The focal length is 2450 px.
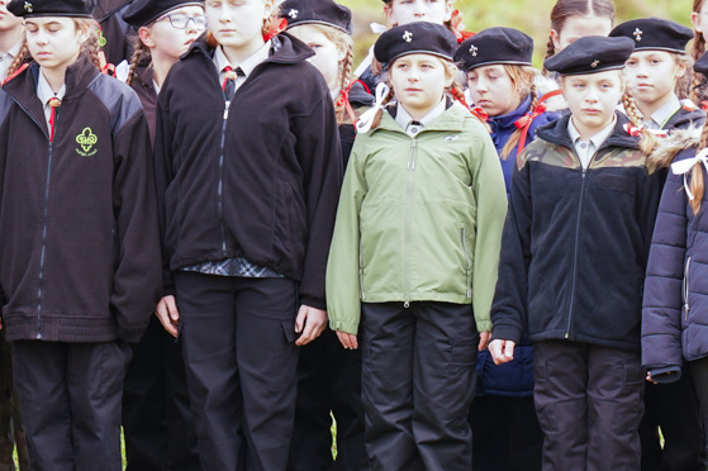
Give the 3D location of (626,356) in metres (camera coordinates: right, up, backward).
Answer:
(1.04, -0.46, -9.30)

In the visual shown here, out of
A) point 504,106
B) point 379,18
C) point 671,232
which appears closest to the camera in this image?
point 671,232

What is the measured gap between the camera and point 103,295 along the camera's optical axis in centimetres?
964

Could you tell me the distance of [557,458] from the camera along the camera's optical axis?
30.8ft

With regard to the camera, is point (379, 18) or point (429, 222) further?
point (379, 18)

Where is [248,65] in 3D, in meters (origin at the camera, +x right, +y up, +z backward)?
(-0.43, 0.69, -9.98)

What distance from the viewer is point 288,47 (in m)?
10.1

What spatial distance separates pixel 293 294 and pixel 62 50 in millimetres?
1341

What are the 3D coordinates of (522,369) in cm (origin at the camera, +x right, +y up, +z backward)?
(71, -56, -1027)

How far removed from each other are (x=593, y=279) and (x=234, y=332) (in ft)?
5.06

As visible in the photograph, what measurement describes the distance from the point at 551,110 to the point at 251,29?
5.33 feet

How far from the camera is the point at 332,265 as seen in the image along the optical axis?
9.89 metres

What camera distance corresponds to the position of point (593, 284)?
928cm

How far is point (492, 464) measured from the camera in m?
10.8

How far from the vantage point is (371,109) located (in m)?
10.1

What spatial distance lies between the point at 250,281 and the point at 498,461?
1.66 m

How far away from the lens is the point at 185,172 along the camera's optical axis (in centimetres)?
984

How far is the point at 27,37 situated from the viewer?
32.1 feet

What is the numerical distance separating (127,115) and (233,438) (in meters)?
1.36

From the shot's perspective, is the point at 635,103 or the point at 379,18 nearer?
the point at 635,103

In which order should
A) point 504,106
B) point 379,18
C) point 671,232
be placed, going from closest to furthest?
1. point 671,232
2. point 504,106
3. point 379,18

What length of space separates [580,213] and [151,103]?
2.41 metres
